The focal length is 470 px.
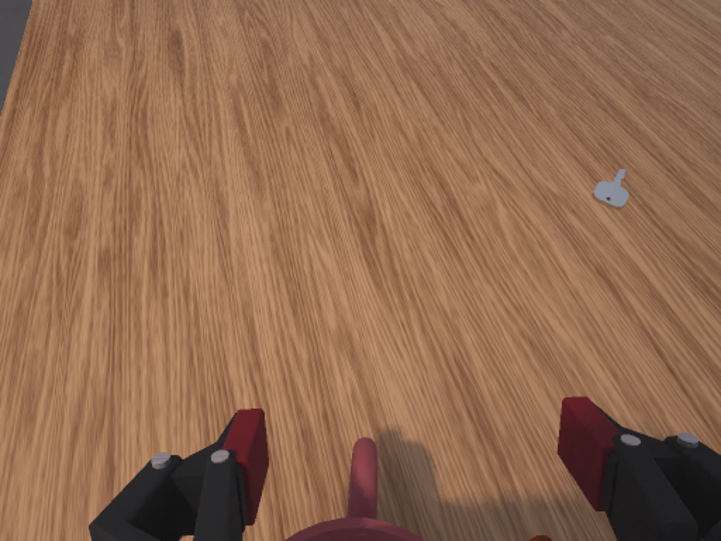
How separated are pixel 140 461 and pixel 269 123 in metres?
0.288

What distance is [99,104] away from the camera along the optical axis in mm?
419

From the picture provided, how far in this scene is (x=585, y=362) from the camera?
28.8 centimetres

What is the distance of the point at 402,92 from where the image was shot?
45.5 centimetres

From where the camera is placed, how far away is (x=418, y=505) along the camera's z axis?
0.773ft

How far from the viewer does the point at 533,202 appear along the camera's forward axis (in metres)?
0.372

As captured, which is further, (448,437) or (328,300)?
(328,300)

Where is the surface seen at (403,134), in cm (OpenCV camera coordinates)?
(3.8, -11.9, 41.5)

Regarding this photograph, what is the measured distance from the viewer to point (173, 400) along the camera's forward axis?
0.857ft

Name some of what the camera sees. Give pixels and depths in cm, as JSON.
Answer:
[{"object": "key", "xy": [611, 192], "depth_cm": 37.8}]

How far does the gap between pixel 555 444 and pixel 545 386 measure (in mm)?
33

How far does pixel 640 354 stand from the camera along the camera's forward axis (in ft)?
0.964

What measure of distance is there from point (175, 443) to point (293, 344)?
0.082 metres

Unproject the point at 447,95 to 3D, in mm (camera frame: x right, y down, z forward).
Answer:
(84, -169, 456)

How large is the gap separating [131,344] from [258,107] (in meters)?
0.246

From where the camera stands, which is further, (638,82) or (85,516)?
(638,82)

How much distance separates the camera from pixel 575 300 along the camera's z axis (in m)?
0.316

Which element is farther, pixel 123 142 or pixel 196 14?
pixel 196 14
